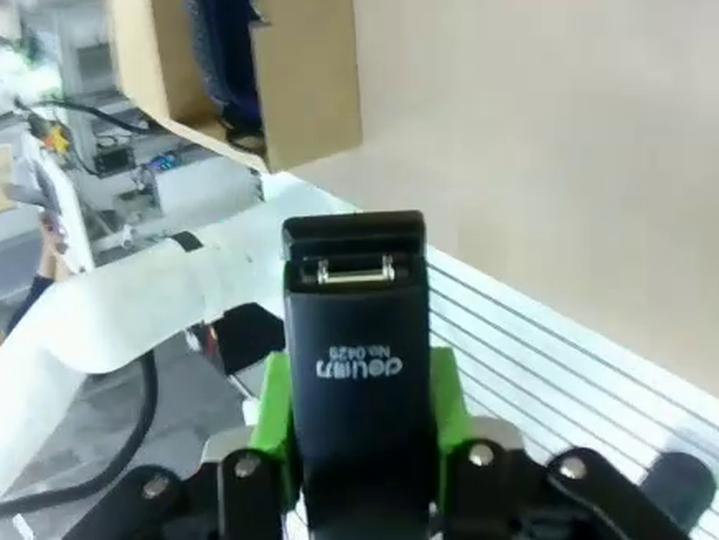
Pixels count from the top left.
greater camera distance (point (327, 4), the stapler at (355, 321)): point (327, 4)
viewer distance to point (32, 101): 1800 millimeters
depth at point (535, 248): 360 millimeters
deeper object, point (7, 165) vs point (357, 309): point (7, 165)
measured depth of point (409, 38): 372 millimeters
